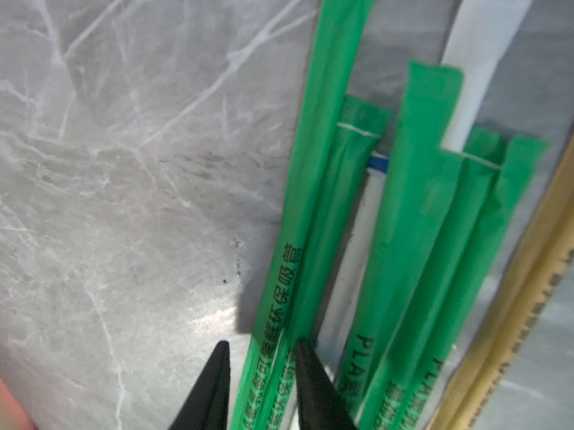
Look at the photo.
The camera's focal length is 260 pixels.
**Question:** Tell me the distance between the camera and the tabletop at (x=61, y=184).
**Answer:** 9.4 centimeters

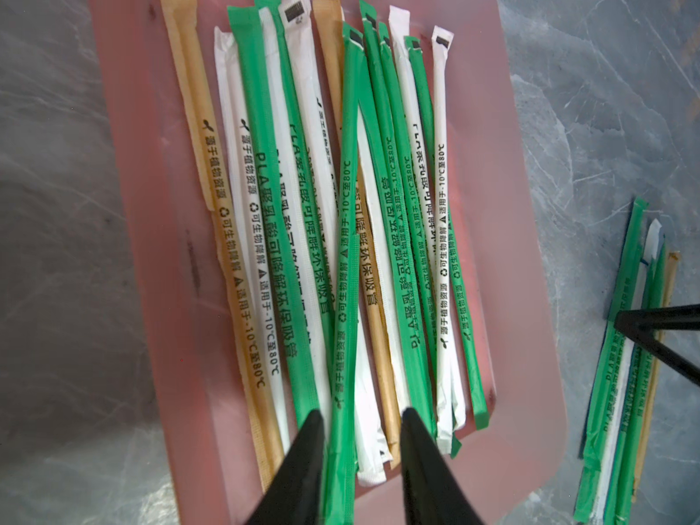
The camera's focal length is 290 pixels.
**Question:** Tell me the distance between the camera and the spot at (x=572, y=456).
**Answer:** 22.4 centimeters

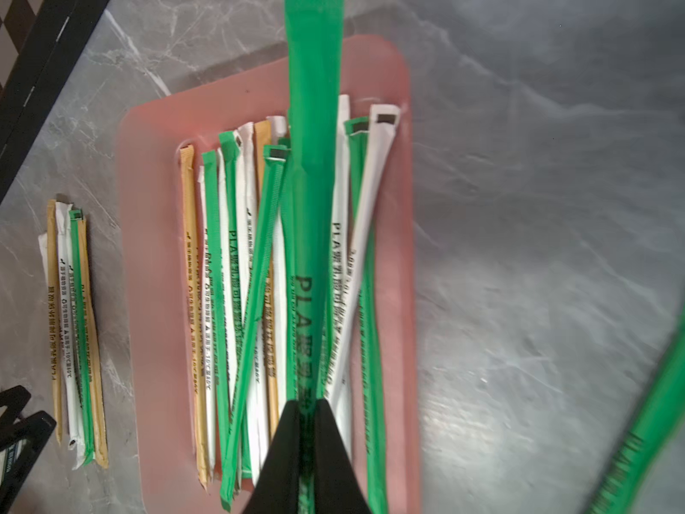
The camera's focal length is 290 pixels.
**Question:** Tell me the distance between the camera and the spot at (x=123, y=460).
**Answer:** 25.6 centimeters

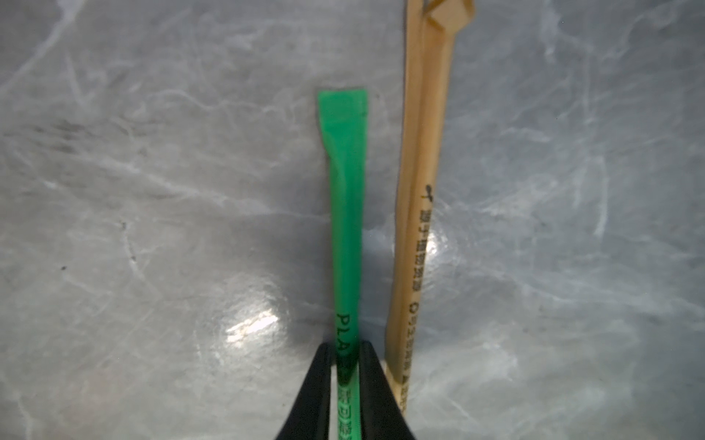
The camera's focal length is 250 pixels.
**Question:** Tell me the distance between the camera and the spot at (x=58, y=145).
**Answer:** 7.5 centimeters

